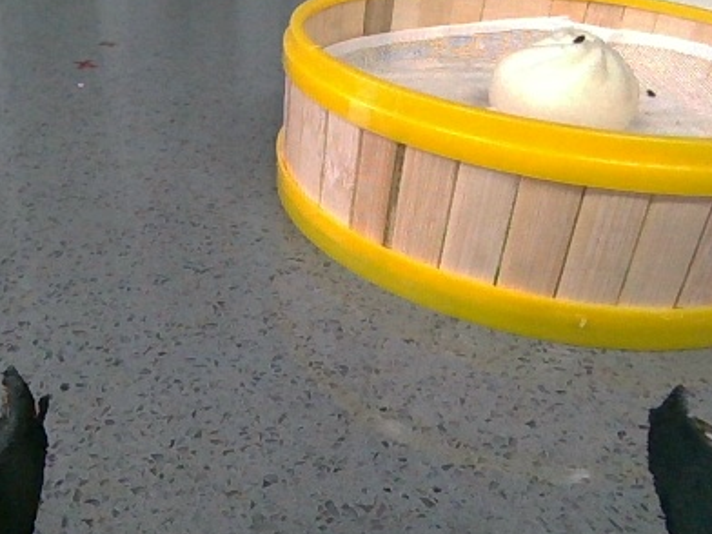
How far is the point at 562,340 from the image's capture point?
23.2cm

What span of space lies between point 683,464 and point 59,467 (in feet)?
0.448

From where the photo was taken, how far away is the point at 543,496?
0.590ft

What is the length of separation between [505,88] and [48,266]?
0.192 m

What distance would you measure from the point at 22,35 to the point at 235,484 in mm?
428

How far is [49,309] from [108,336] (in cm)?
2.5

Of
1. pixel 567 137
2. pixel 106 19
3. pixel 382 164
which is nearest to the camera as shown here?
pixel 567 137

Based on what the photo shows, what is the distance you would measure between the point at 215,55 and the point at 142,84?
7.6 centimetres

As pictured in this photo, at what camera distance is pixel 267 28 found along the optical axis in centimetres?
54.4

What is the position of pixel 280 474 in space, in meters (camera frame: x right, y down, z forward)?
(-0.019, 0.051, 0.175)

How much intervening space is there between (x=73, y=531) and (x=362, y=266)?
0.130 meters

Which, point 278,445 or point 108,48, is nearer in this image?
point 278,445

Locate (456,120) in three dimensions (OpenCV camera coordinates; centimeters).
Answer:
(2.8, -4.1, 21.1)

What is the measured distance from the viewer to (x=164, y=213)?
27.9 cm

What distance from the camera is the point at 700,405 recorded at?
215 mm

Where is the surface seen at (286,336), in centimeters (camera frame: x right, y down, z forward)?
(-2.2, 2.1, 22.1)

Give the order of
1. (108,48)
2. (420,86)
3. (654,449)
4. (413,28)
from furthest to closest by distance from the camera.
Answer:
(108,48) → (413,28) → (420,86) → (654,449)

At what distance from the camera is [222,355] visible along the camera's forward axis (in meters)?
0.211

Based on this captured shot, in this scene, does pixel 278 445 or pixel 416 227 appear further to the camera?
pixel 416 227

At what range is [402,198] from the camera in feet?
0.757

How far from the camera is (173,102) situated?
38.7 cm

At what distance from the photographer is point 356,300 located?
0.794 ft

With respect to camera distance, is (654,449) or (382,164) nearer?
(654,449)
